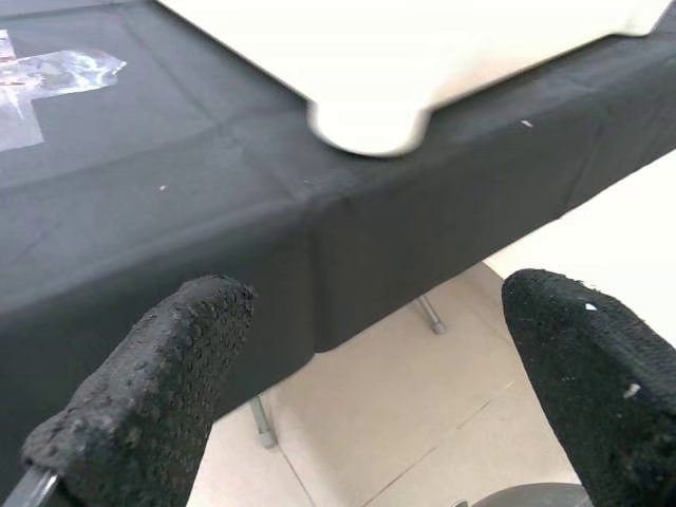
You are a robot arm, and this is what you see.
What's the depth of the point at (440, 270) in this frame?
11.9in.
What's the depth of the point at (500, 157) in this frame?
10.5in.
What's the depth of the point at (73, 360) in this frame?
6.8in.
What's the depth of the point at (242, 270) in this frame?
7.8in.
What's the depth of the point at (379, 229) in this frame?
9.3in.
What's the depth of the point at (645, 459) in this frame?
2.4in.
